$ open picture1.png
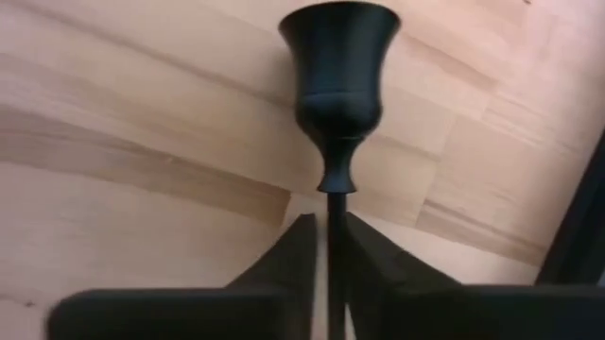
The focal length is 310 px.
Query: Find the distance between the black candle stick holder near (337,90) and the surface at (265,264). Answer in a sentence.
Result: Measured in 3D, the distance from the black candle stick holder near (337,90) to the surface at (265,264) is 44 mm.
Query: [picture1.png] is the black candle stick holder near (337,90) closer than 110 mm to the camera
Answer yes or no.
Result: yes
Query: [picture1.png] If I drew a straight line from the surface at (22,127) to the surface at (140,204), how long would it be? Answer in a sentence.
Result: The direct distance between the surface at (22,127) and the surface at (140,204) works out to 36 mm.
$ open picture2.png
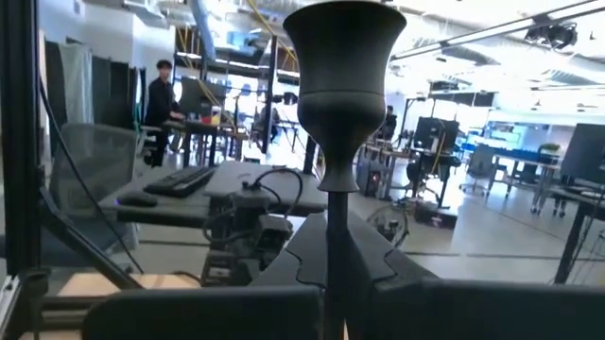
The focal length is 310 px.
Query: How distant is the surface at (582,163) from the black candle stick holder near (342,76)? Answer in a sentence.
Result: Taking depth into account, the black candle stick holder near (342,76) and the surface at (582,163) are 3108 mm apart.
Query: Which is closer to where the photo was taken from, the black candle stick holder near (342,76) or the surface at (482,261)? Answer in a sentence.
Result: In the depth comparison of the black candle stick holder near (342,76) and the surface at (482,261), the closer one is the black candle stick holder near (342,76).
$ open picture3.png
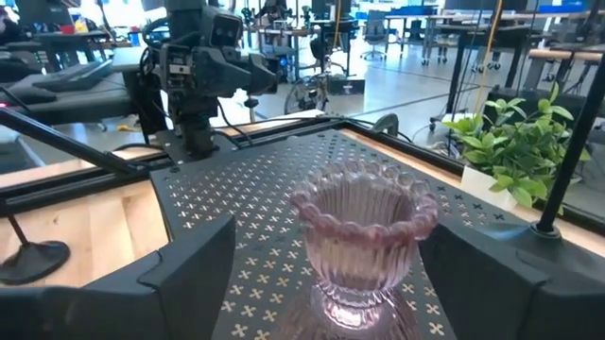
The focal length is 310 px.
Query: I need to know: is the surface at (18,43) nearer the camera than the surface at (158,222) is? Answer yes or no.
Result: no
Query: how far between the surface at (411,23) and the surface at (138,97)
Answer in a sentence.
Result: Measured in 3D, the distance from the surface at (411,23) to the surface at (138,97) is 5457 mm.
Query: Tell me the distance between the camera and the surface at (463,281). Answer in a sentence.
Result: The surface at (463,281) is at a depth of 81 mm.
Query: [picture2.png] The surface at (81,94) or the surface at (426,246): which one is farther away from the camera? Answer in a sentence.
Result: Comparing the surface at (426,246) and the surface at (81,94), the more distant object is the surface at (81,94).
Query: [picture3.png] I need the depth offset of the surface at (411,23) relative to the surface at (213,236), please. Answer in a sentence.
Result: Compared with the surface at (213,236), the surface at (411,23) is farther from the lens by 5124 mm.
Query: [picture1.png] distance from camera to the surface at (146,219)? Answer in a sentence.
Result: The surface at (146,219) has a depth from the camera of 91 mm.
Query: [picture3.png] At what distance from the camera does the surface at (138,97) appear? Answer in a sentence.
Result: The camera is separated from the surface at (138,97) by 882 mm.
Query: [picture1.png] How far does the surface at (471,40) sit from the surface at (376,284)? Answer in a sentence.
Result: The surface at (376,284) and the surface at (471,40) are 86 mm apart.
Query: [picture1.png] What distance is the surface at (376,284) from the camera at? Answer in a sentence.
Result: The depth of the surface at (376,284) is 69 mm.
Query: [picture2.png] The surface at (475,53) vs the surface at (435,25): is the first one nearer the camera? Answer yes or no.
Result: no
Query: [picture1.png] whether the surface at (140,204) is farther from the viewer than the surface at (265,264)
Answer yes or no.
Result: yes
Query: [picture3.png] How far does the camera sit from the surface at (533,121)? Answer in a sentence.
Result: The z-distance from the camera to the surface at (533,121) is 395 mm.
